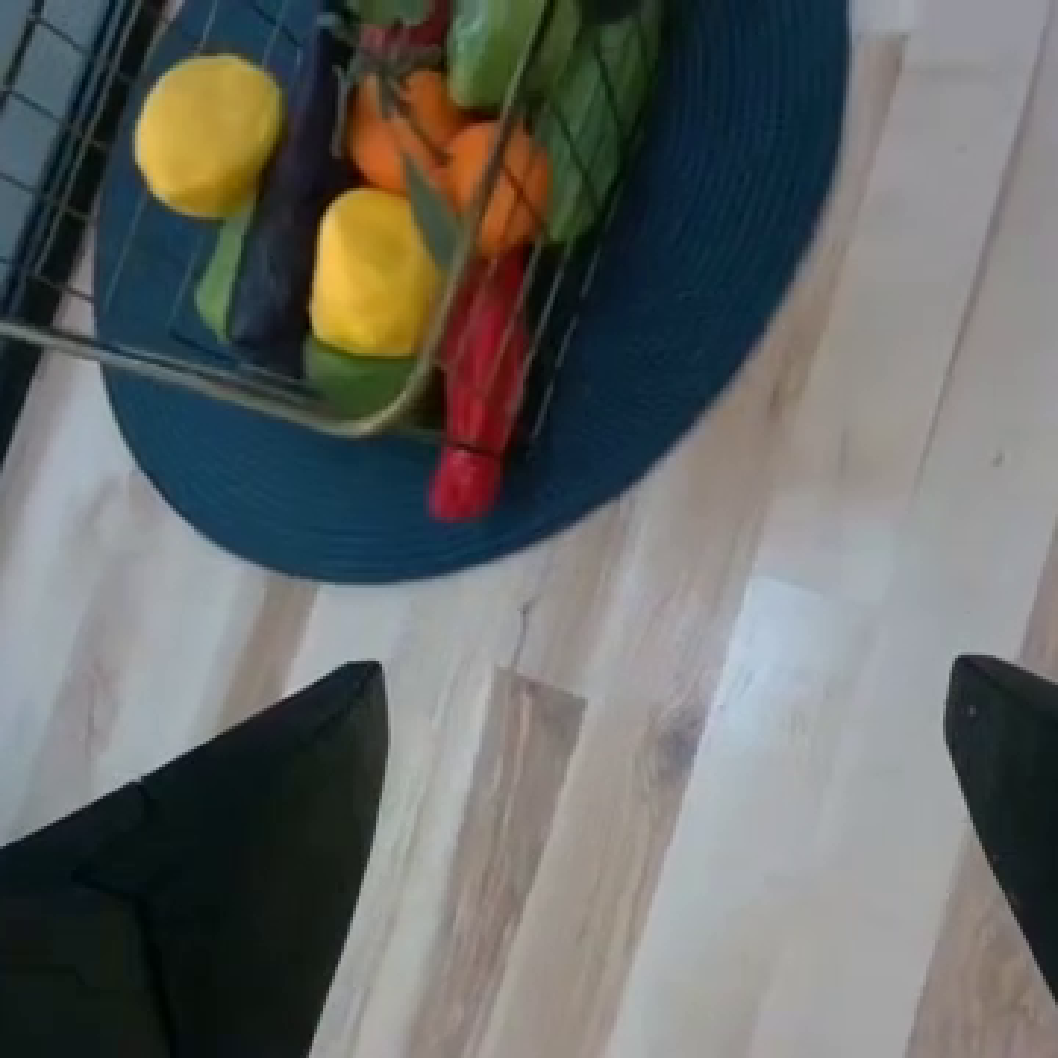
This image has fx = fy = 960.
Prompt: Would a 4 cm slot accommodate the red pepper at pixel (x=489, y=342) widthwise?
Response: yes

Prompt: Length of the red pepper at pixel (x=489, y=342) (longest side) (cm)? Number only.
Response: 9.2

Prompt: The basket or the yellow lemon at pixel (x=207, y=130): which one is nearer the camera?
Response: yellow lemon

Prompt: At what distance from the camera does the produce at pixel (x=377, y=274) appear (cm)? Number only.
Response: 32.4

